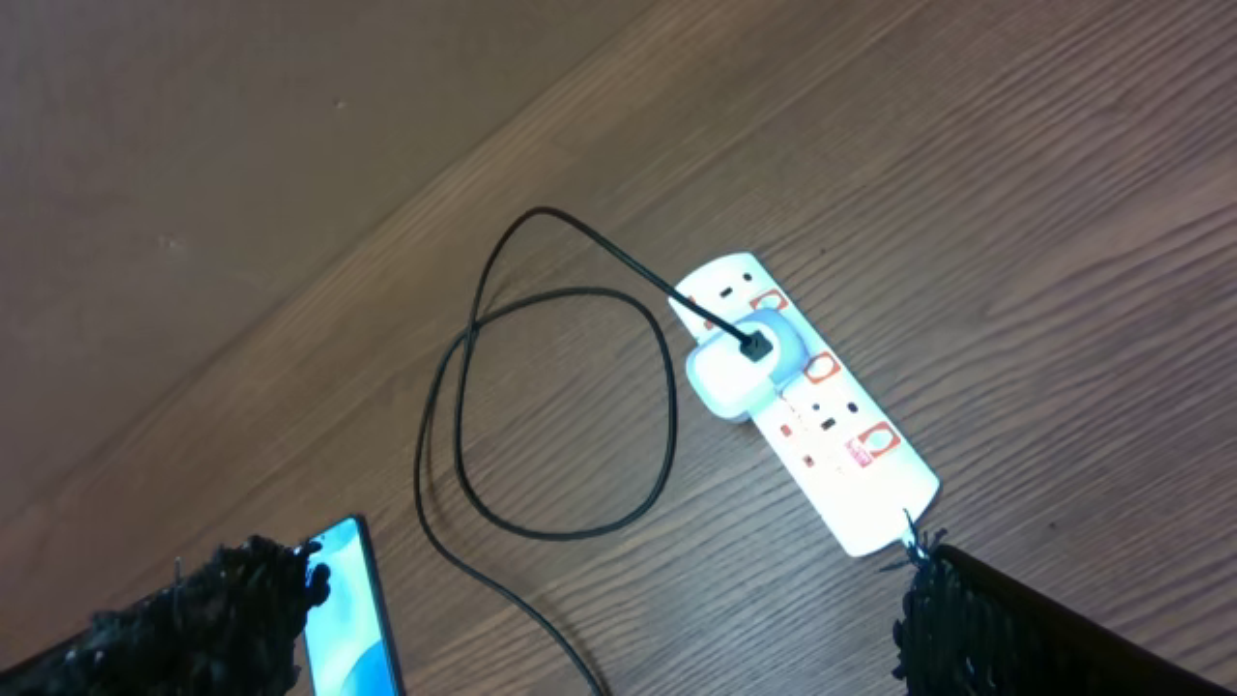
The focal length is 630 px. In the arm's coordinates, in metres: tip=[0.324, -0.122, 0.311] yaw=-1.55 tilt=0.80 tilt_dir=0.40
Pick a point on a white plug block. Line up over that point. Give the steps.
White plug block: pixel (847, 455)
Going straight down, the gripper lands at: (803, 551)
Gap right in the picture ≈ 0.031 m
Gap up in the picture ≈ 0.053 m
Picture right, in the arm's axes = (cos(yaw), sin(yaw)) = (cos(-1.55), sin(-1.55)) = (0.021, -1.000)
Picture up, in the arm's axes = (-sin(yaw), cos(yaw)) = (1.000, 0.021)
Move = gap right · picture right + gap up · picture up = 0.031 · (0.021, -1.000) + 0.053 · (1.000, 0.021) = (0.054, -0.030) m
Target = tip + move = (0.324, -0.122) + (0.054, -0.030) = (0.378, -0.152) m
Distance to move = √(0.054² + (-0.030)²) = 0.062 m
Lined up to begin with (within 0.02 m)? 0.062 ≥ 0.02, so no
